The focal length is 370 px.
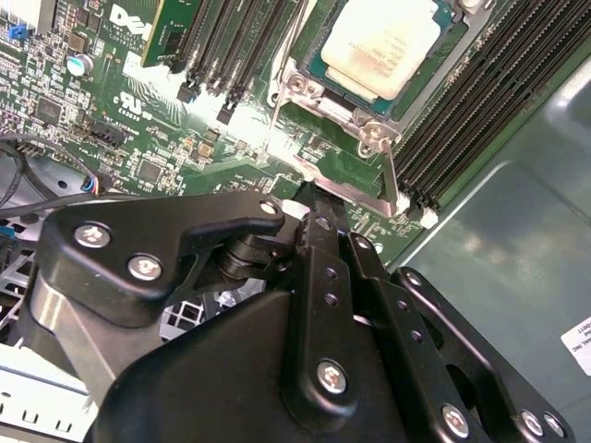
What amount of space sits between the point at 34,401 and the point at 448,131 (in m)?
0.270

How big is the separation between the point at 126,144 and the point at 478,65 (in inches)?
7.33

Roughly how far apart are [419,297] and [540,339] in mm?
66

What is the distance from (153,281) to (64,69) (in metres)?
0.168

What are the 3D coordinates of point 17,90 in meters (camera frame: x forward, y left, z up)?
(0.187, 0.143, 0.067)

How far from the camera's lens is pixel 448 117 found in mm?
188

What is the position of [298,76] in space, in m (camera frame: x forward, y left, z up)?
(0.174, -0.002, 0.068)

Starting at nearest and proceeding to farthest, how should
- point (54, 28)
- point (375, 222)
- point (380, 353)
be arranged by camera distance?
1. point (380, 353)
2. point (54, 28)
3. point (375, 222)

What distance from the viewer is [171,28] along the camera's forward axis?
0.149m

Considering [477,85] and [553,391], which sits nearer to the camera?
[553,391]

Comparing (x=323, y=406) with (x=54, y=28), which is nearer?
(x=323, y=406)

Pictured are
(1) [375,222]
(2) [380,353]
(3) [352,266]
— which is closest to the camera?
(2) [380,353]

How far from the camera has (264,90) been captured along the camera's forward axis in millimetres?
184

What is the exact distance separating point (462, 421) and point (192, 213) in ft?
0.238

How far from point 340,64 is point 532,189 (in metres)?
0.108

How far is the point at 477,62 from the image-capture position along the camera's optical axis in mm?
173

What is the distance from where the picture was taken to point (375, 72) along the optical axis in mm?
170

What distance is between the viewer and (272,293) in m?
0.086

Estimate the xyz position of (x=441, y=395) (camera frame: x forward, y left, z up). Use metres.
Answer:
(0.070, -0.028, -0.034)

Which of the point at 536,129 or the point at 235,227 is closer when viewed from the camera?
the point at 235,227

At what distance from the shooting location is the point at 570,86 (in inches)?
6.98

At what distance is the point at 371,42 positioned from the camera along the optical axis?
0.536 ft

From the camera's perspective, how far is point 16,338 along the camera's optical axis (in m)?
0.191
